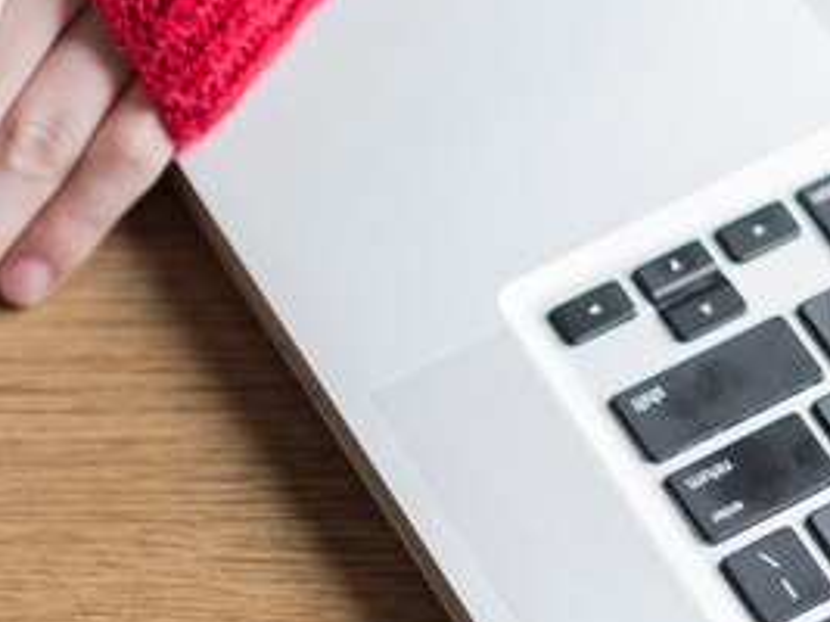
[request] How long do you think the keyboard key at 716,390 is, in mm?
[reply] 38 mm.
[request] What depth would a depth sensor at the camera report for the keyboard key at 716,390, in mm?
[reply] 590 mm.
